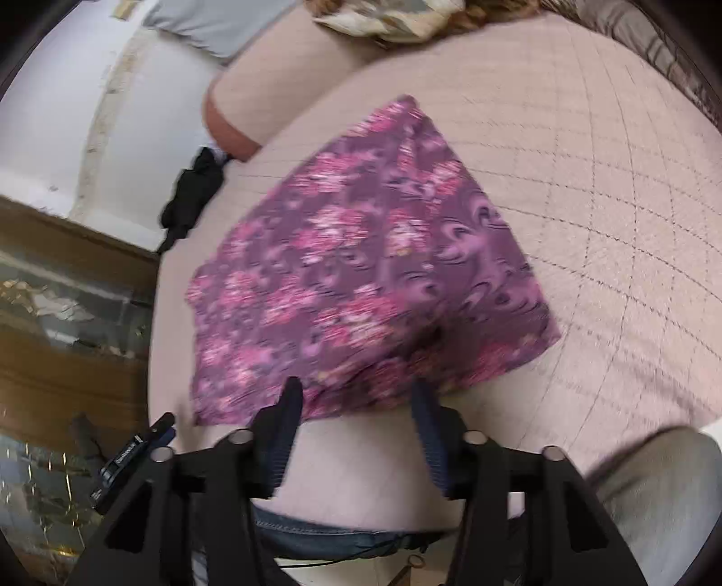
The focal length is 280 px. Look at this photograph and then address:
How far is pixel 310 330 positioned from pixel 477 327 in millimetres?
138

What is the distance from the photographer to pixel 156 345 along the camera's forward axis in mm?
653

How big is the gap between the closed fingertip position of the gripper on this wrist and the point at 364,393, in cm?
7.5

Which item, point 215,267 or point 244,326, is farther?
point 215,267

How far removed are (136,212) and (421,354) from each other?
1390 mm

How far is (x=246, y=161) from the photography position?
0.600 m

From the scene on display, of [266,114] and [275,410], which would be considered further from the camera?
[266,114]

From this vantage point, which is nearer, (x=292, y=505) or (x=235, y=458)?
(x=235, y=458)

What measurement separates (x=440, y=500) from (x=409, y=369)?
96mm

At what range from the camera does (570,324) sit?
0.130 m

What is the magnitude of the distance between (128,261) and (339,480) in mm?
1380

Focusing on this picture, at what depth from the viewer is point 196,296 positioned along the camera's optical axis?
432 mm

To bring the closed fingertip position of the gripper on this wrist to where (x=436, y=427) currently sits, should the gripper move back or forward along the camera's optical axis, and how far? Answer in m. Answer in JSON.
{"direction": "back", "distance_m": 0.046}

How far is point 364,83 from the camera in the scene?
0.360 meters

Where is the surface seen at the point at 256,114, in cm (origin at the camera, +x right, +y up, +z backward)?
(-23.1, 45.8, -49.2)

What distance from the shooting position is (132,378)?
34.14 inches

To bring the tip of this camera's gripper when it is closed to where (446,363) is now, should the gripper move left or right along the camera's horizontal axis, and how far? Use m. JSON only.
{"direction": "right", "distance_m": 0.057}

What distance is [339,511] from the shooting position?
0.192 meters

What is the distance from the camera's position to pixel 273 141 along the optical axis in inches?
20.44

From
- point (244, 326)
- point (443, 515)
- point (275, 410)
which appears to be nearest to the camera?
point (275, 410)

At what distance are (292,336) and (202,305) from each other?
259 millimetres

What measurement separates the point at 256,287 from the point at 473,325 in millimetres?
256

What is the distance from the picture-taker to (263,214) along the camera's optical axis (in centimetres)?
36.9

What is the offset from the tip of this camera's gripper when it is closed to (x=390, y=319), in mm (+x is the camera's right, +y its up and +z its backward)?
(23, 31, -68)

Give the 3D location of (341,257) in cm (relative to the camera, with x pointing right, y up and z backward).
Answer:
(-1.3, 4.8, -24.4)

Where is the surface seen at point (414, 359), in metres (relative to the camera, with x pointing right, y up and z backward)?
(0.040, -0.032, -0.184)

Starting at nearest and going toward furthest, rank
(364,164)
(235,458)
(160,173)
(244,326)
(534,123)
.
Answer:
(235,458) → (534,123) → (364,164) → (244,326) → (160,173)
